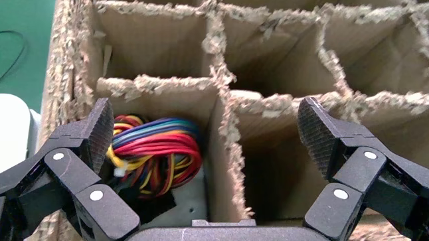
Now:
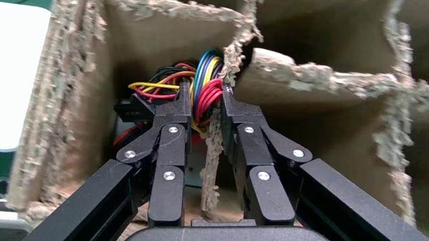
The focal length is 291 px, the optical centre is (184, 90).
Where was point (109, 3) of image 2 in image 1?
[92, 74]
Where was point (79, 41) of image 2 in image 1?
[73, 108]
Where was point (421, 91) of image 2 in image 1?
[355, 101]
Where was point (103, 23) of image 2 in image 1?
[90, 91]
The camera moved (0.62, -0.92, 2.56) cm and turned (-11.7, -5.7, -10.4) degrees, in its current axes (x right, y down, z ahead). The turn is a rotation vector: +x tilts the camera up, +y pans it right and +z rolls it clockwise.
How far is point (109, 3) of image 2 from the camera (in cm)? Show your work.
Same point in image 1: (92, 74)
Lens distortion: small
Corrected for the turn = (92, 74) rotated by (11.7, 5.7, 10.4) degrees = (130, 0)
Shift in x = 130 − 109 = 21 px
Pixels from centre = 130 − 184 = -54 px
Depth = (focal length × move right − pixels from centre × move ahead) / shift = (291 × 0.62 − (-54) × 2.56) / 21 = (180.42 − (-138.24)) / 21 = 318.66 / 21 = 15.2 cm
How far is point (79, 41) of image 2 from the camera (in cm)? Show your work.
Same point in image 1: (73, 108)
Lens distortion: small
Corrected for the turn = (73, 108) rotated by (11.7, 5.7, 10.4) degrees = (108, 31)
Shift in x = 108 − 79 = 29 px
Pixels from centre = 108 − 184 = -76 px
Depth = (focal length × move right − pixels from centre × move ahead) / shift = (291 × 0.62 − (-76) × 2.56) / 29 = (180.42 − (-194.56)) / 29 = 374.98 / 29 = 12.9 cm
